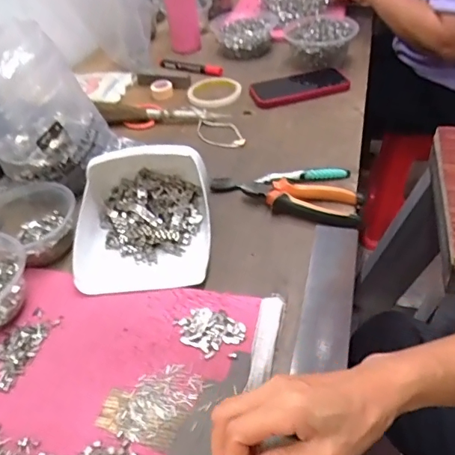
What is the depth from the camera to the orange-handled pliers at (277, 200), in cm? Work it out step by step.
Opposite edges: (210, 180), (361, 204)
Actual size across the view ≈ 19.7 cm
Apparent size = sqrt((361 - 210)^2 + (204 - 180)^2) = 153 px
Focal length ≈ 460 px
Distance = focal length * actual size / apparent size = 460 * 19.7 / 153 = 59.2 cm
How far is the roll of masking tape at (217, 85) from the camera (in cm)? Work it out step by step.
Opposite edges: (187, 93), (241, 91)
Actual size across the view ≈ 10.0 cm
Apparent size = sqrt((241 - 187)^2 + (93 - 91)^2) = 54 px
Distance = focal length * actual size / apparent size = 460 * 10.0 / 54 = 85.2 cm
